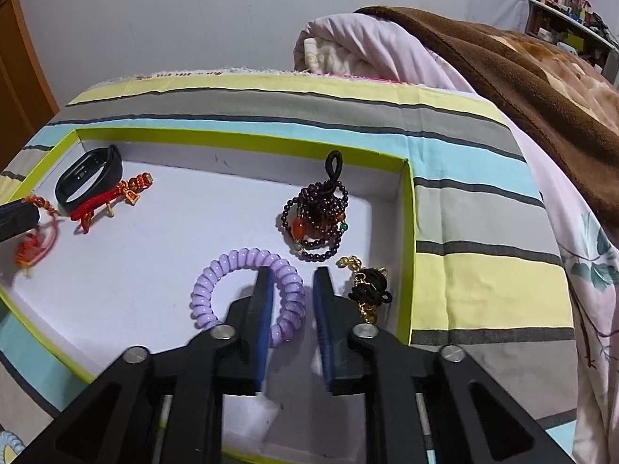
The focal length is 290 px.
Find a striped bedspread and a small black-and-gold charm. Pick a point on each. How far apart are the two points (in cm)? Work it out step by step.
Striped bedspread: pixel (480, 274), depth ≈ 12.6 cm
Small black-and-gold charm: pixel (368, 288), depth ≈ 12.0 cm
Difference in the image plane ≈ 6.7 cm
Depth difference = 12.6 − 12.0 = 0.6 cm
Total distance = √(difference in the image plane² + depth difference²) = √(6.7² + 0.6²) = 6.7 cm
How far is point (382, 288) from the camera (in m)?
0.120
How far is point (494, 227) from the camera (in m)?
0.144
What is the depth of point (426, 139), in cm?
20.2
